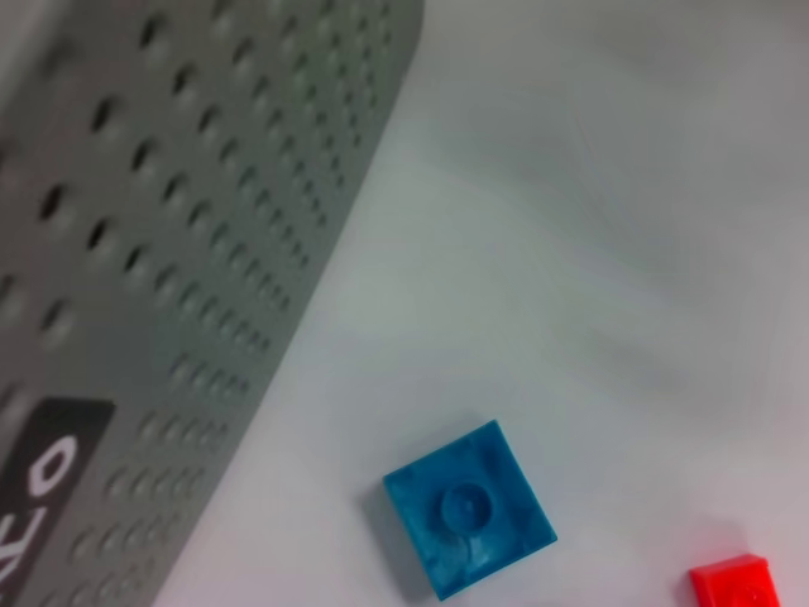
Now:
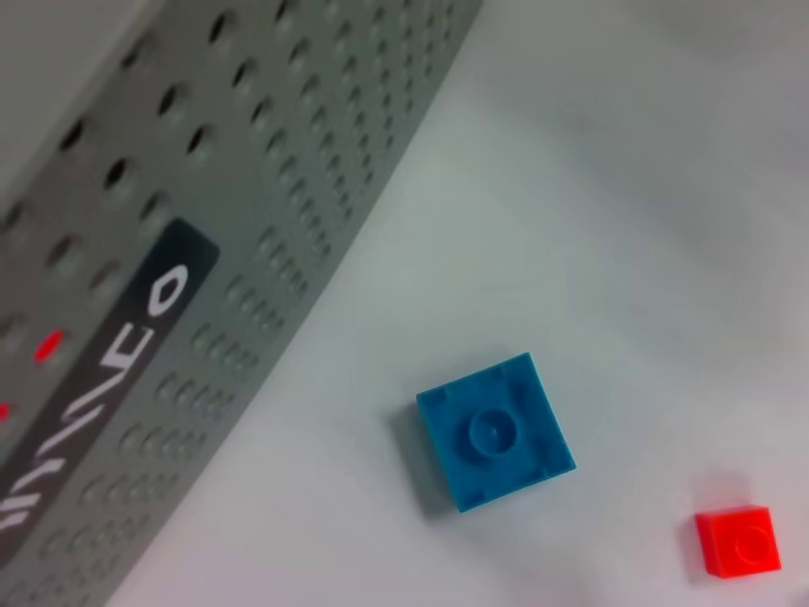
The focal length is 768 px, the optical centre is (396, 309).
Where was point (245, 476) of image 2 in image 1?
[212, 579]
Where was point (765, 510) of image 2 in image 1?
[763, 561]
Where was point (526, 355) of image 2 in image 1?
[494, 423]
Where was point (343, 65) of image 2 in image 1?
[239, 178]
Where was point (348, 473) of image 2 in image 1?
[320, 565]
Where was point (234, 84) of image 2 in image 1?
[90, 247]
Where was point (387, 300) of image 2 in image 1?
[345, 374]
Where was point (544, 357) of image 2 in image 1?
[514, 419]
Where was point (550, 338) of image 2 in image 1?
[519, 398]
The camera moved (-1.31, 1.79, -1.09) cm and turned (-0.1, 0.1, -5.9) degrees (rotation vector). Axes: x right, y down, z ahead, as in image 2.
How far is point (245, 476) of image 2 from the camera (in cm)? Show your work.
Match in image 1: (212, 579)
Lens distortion: small
With the camera's turn undone = (212, 579) rotated by (0.1, -0.1, 5.9) degrees = (184, 557)
Parallax in y = 557 − 476 = 81 px
Pixels from centre = 557 − 309 = 248 px
Depth = (focal length × move down − pixels from centre × move ahead) / parallax = (768 × 1.79 − 248 × (-1.09)) / 81 = (1374.72 − (-270.32)) / 81 = 1645.04 / 81 = 20.3 cm
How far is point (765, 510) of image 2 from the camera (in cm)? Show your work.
Match in image 1: (763, 561)
Lens distortion: small
With the camera's turn undone = (763, 561) rotated by (0.1, -0.1, 5.9) degrees = (733, 596)
Parallax in y = 596 − 510 = 86 px
Pixels from centre = 596 − 309 = 287 px
Depth = (focal length × move down − pixels from centre × move ahead) / parallax = (768 × 1.79 − 287 × (-1.09)) / 86 = (1374.72 − (-312.83)) / 86 = 1687.55 / 86 = 19.6 cm
